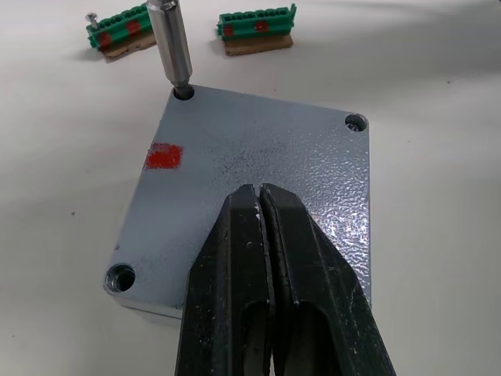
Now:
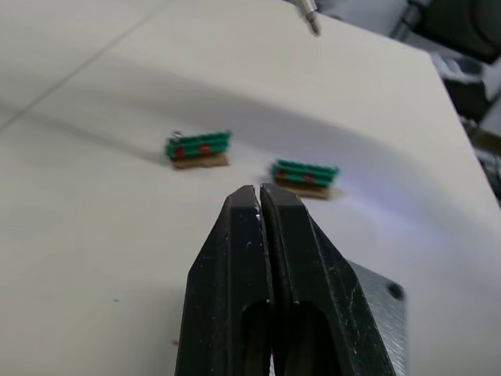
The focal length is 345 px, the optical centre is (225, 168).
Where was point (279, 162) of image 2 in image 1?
[224, 18]
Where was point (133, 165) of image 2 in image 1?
[55, 69]
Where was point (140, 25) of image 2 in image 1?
out of view
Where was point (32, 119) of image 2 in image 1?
out of view
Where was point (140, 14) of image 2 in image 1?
out of view
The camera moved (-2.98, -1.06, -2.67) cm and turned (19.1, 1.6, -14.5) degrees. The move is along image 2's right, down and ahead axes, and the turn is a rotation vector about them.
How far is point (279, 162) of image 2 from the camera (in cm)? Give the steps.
Match in image 1: (224, 18)
Lens distortion: small
Without the rotation = (224, 18) rotated by (-19.1, -1.6, 14.5) degrees = (236, 143)
Disparity in x = 236 − 279 = -43 px
Pixels from centre = 236 − 225 = 11 px
Depth = (focal length × move right − pixels from centre × move ahead) ÷ disparity = (345 × (-2.98) − 11 × (-2.67)) ÷ (-43) = (-1028.1 − (-29.37)) ÷ (-43) = -998.73 ÷ (-43) = 23.2 cm
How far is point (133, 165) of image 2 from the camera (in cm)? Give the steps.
Match in image 1: (55, 69)
Lens distortion: small
Without the rotation = (55, 69) rotated by (-19.1, -1.6, 14.5) degrees = (68, 146)
Disparity in x = 68 − 133 = -65 px
Pixels from centre = 68 − 225 = -157 px
Depth = (focal length × move right − pixels from centre × move ahead) ÷ disparity = (345 × (-2.98) − (-157) × (-2.67)) ÷ (-65) = (-1028.1 − 419.19) ÷ (-65) = -1447.29 ÷ (-65) = 22.3 cm
